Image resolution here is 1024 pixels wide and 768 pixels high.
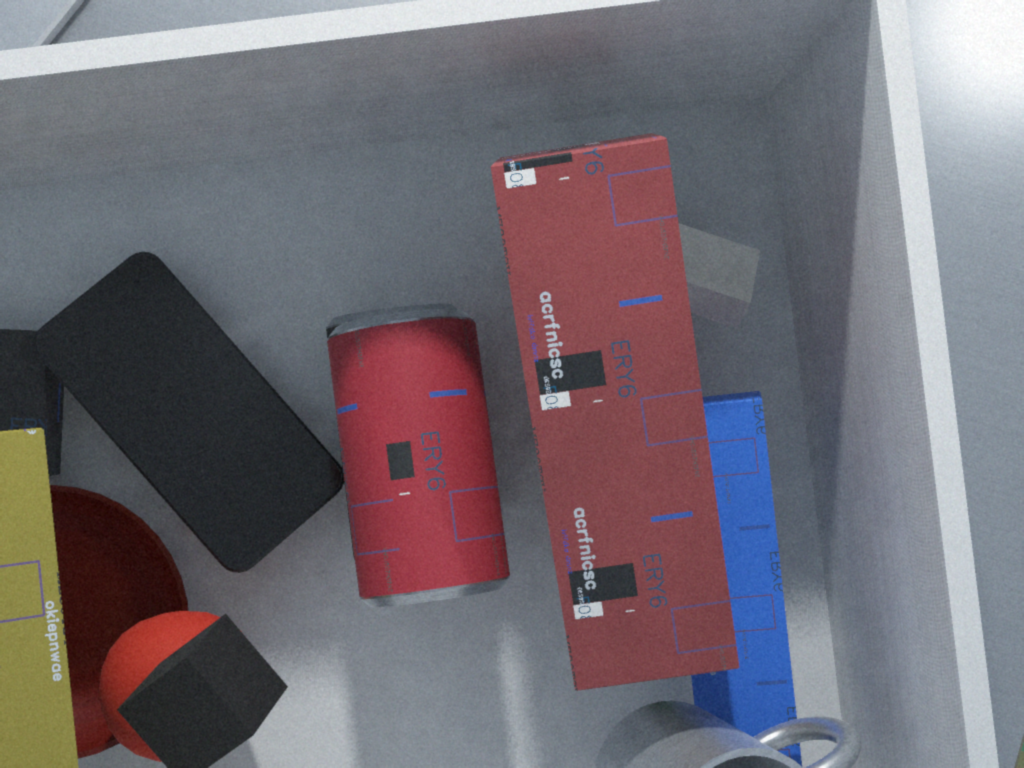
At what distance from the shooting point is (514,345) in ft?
2.39

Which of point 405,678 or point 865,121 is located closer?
point 865,121

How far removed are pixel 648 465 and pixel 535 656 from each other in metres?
0.21

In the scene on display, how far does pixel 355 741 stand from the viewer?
728 millimetres

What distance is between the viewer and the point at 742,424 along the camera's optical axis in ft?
2.07

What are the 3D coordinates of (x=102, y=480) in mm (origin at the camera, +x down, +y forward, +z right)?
(49, 729, -210)

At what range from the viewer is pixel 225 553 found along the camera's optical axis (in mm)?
691

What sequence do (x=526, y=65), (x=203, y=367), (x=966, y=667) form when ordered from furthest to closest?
(x=203, y=367)
(x=526, y=65)
(x=966, y=667)

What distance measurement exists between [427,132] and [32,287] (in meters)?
0.22

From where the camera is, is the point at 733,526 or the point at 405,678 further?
the point at 405,678

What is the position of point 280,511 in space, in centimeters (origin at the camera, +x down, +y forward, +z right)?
(6.2, 69.7, -11.3)

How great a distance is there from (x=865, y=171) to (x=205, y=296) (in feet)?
1.13

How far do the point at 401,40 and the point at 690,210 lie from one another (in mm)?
246

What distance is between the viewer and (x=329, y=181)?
28.70 inches

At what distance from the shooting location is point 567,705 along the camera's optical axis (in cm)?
72.8

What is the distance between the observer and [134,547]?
0.72m

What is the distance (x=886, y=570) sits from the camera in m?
0.60
